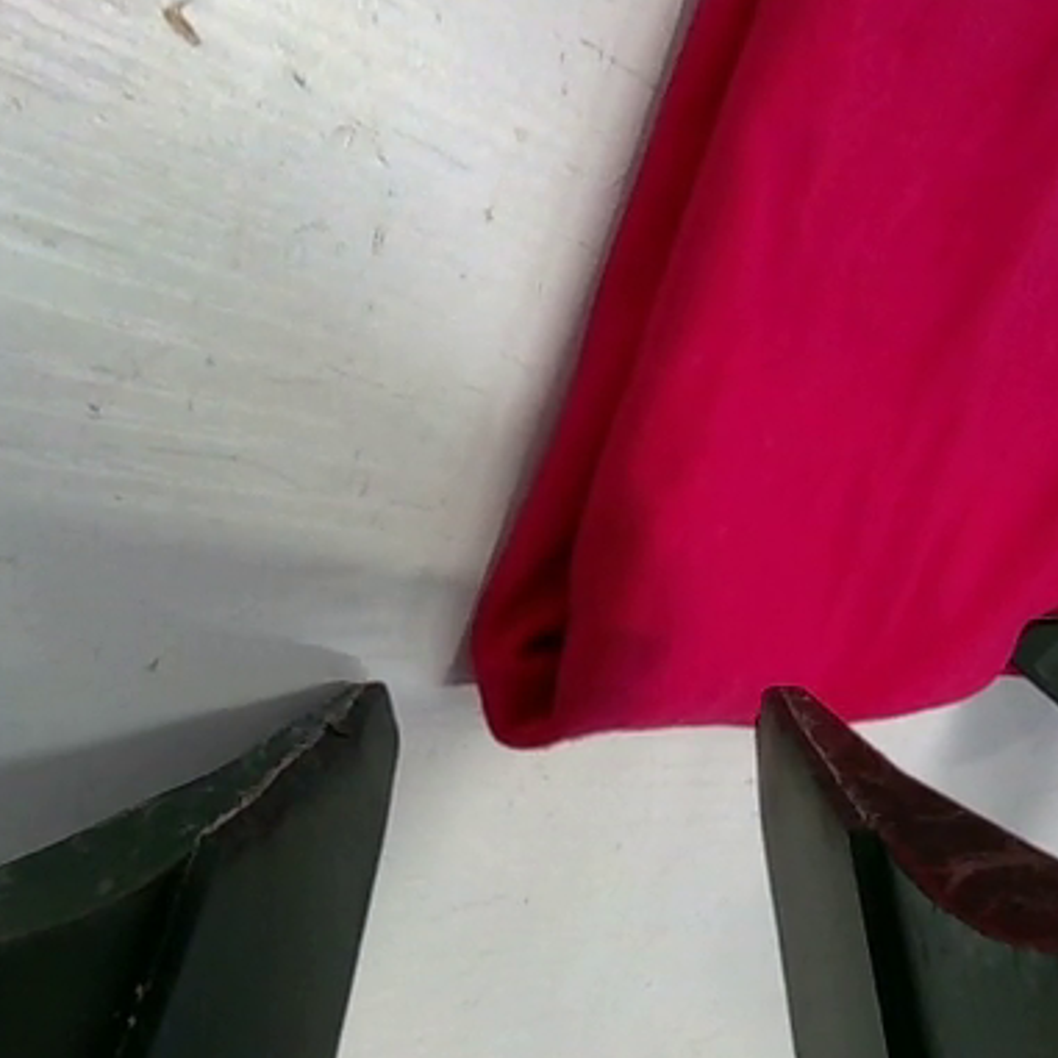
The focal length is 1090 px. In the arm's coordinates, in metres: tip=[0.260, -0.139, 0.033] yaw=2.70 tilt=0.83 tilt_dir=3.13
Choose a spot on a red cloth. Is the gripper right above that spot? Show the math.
Red cloth: pixel (976, 170)
Where the gripper would land: (504, 665)
Error right in the picture: about 0.098 m
Error up in the picture: about 0.055 m
Picture right, in the arm's axes = (cos(yaw), sin(yaw)) = (cos(2.70), sin(2.70)) = (-0.904, 0.427)
Picture up, in the arm's axes = (-sin(yaw), cos(yaw)) = (-0.427, -0.904)
Move = error right * picture right + error up * picture up = 0.098 * (-0.904, 0.427) + 0.055 * (-0.427, -0.904) = (-0.112, -0.008) m
Target = tip + move = (0.260, -0.139) + (-0.112, -0.008) = (0.148, -0.147) m
Distance to move = sqrt((-0.112)^2 + (-0.008)^2) = 0.112 m
Lined up (within 0.02 m)? 0.112 >= 0.02, so no
